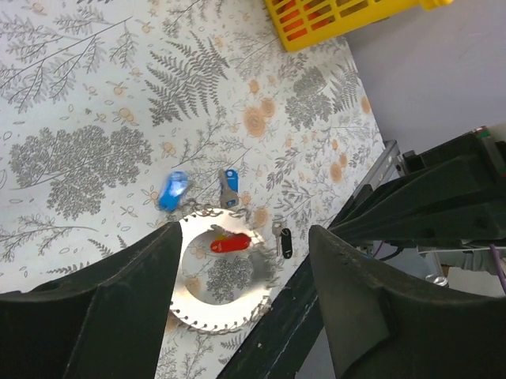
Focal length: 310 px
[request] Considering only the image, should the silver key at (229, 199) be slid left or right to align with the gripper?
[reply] Right
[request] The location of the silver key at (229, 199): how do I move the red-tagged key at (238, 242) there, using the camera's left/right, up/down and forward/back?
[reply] Left: 1.2 centimeters; up: 5.2 centimeters; forward: 2.9 centimeters
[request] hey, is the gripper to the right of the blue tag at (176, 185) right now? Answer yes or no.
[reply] Yes
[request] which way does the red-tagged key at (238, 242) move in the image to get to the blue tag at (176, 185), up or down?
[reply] Up
